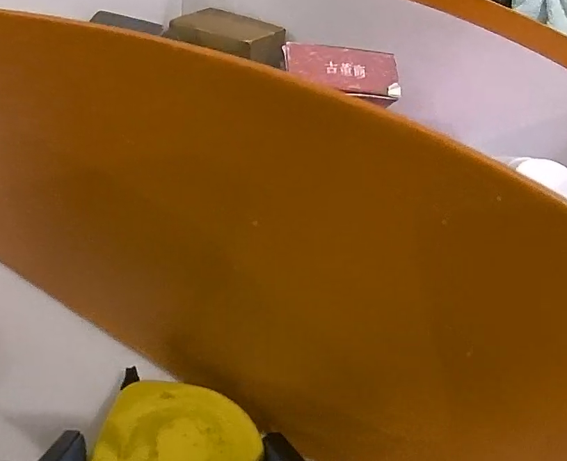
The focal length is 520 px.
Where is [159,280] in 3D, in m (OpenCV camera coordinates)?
(-0.035, 0.014, 0.146)

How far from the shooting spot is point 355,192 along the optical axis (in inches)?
3.93

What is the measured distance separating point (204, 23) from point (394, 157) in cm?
24.2

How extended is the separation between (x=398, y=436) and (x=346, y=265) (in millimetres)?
52

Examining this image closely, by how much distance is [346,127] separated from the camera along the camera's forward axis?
0.307ft

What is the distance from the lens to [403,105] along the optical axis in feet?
0.987

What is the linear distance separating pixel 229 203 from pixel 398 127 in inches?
1.77

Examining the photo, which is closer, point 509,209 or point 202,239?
point 509,209

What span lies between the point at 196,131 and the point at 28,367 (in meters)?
0.115

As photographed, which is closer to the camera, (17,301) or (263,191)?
(263,191)

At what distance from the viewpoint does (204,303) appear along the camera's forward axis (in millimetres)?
141

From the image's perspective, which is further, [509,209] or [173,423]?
[173,423]

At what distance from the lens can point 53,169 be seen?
0.146 metres

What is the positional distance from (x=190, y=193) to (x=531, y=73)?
21.9 cm

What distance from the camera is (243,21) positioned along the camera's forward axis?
1.002ft

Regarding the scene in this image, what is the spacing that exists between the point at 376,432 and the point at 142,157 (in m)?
0.093

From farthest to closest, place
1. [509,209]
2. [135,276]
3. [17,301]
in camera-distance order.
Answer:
[17,301], [135,276], [509,209]

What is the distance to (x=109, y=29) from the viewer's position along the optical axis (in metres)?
0.108

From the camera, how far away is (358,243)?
4.13 inches

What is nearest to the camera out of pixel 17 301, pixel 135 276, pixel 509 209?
pixel 509 209

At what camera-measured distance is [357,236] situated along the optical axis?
10.4cm

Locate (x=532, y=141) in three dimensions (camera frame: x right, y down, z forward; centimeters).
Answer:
(14.2, -5.5, 26.9)

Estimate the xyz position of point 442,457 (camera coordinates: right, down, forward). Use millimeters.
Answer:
(44, 56, 122)
